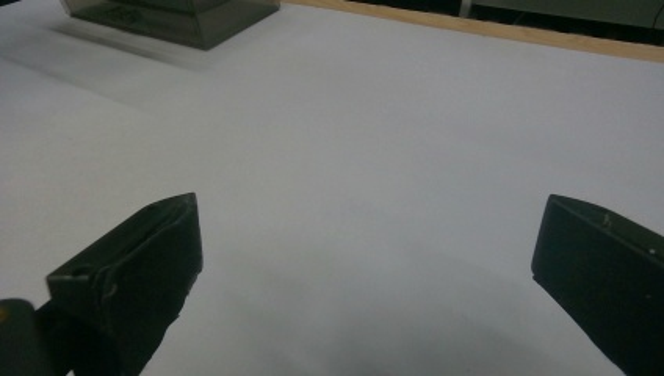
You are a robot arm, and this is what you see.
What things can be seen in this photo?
Two dark gripper fingers, a white surface with a wooden edge, and part of a see-through grey container.
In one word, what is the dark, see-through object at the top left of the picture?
Container
Distance of the spot at (522,188) from the lens in centimetres?
Roughly 20.2 centimetres
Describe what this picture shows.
An open pair of black gripper fingers reaches over a mostly empty white tabletop, with a dark, see-through container partly in view at the back.
Say the depth of the spot at (390,85). [centimetres]
Roughly 28.7 centimetres
Please report the distance between the lens and the box at (171,16). [centimetres]
Roughly 33.9 centimetres
